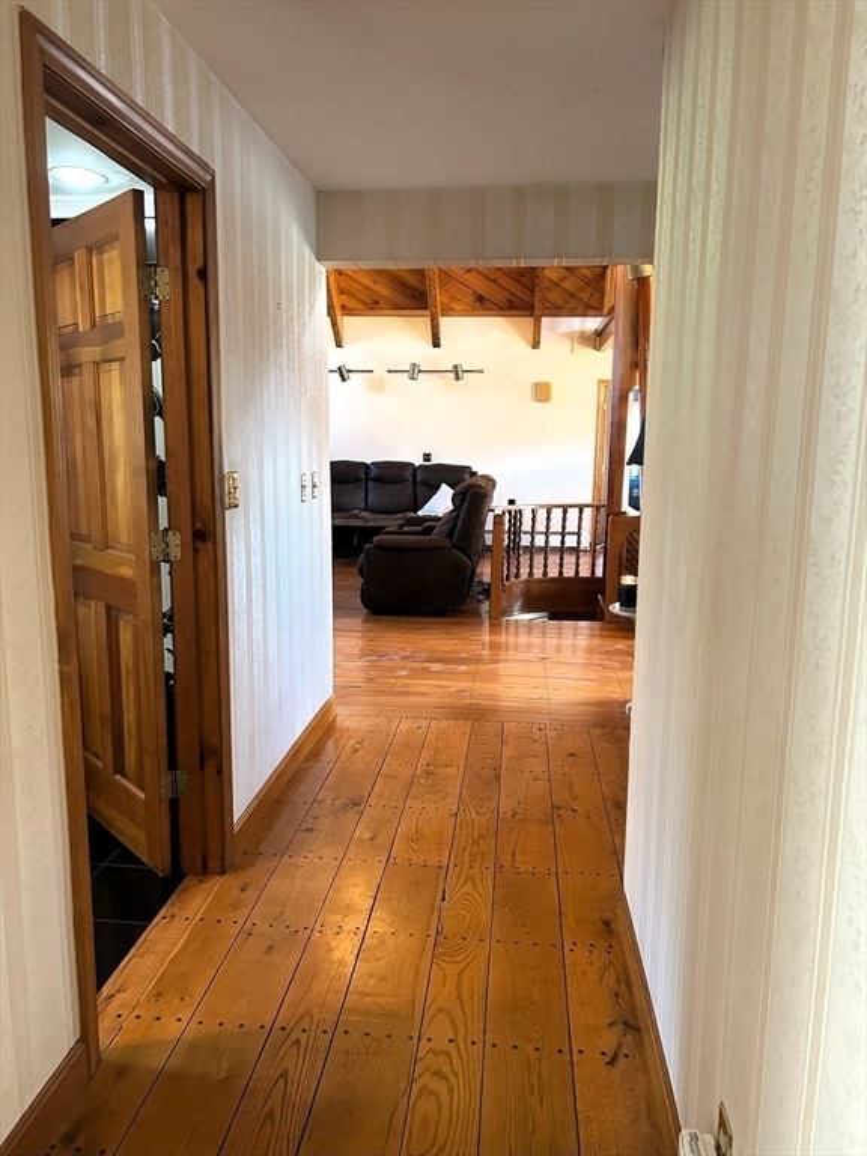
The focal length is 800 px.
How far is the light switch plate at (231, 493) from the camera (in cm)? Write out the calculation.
Endpoints: (232, 470), (232, 510)
Physical size ≈ 12.4 cm
Size in the image = 510 − 470 = 40 px
Depth = focal length × physical size ÷ size in the image = 800 × 12.4 ÷ 40 = 248.0 cm
